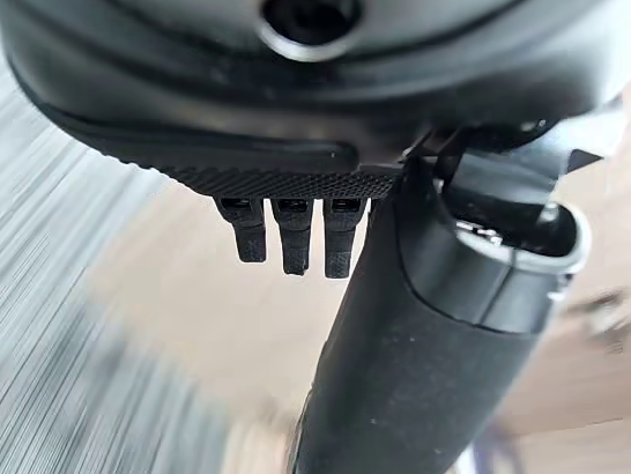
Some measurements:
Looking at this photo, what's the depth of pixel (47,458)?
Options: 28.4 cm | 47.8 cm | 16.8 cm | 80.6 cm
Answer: 47.8 cm
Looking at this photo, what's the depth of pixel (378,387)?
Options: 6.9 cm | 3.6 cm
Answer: 6.9 cm
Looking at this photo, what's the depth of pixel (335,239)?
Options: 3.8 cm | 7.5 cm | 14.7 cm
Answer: 14.7 cm
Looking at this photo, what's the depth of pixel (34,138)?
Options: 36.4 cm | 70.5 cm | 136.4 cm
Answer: 70.5 cm
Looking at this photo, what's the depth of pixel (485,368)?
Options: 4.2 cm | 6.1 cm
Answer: 6.1 cm
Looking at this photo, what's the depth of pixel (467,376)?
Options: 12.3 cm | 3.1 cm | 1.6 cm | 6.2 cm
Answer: 6.2 cm
